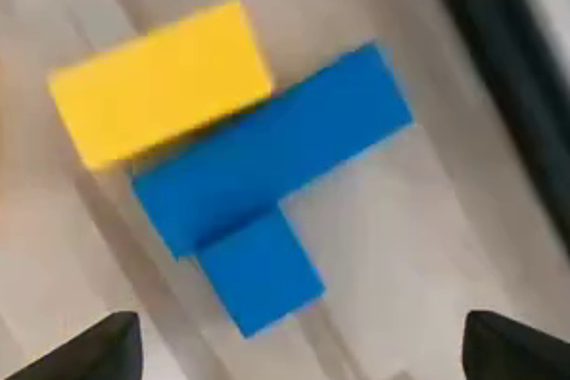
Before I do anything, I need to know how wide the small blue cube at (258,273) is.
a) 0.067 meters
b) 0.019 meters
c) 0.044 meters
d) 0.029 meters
d) 0.029 meters
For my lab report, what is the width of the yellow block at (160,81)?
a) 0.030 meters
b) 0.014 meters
a) 0.030 meters
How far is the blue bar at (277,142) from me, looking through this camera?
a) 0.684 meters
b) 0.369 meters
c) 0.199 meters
c) 0.199 meters
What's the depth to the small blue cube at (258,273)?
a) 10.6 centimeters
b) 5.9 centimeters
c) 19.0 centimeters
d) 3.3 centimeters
c) 19.0 centimeters
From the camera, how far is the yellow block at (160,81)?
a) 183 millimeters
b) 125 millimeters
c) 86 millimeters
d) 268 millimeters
a) 183 millimeters
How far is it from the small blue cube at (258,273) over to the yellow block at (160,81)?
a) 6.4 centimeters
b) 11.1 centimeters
a) 6.4 centimeters
